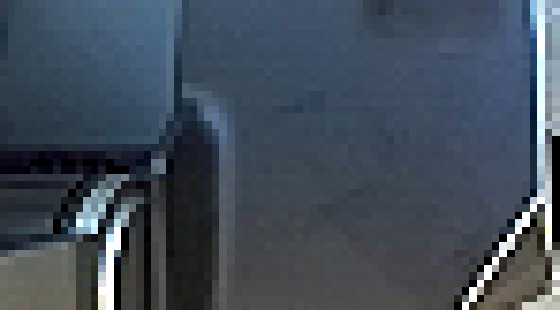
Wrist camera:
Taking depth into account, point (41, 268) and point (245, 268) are 13.0 centimetres apart.
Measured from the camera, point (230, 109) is 44.8 centimetres away.
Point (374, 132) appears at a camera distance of 42.5 centimetres.
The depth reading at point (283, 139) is 43.7 centimetres.
